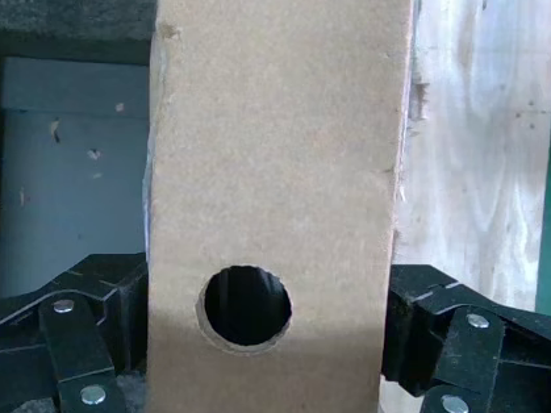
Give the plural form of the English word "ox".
Oxen
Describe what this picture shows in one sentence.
A brown cardboard box with a round hole sits between two black gripper fingers, with a pale wooden surface on the right and a dark grey area on the left.
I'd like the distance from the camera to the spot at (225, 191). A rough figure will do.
around 12 cm
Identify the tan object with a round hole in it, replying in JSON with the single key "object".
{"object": "cardboard box"}
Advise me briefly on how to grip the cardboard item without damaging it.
Squeeze its sides gently to avoid crushing it.
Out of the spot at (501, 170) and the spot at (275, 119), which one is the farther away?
the spot at (501, 170)
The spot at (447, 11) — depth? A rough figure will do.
around 104 cm
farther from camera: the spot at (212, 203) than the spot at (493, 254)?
no
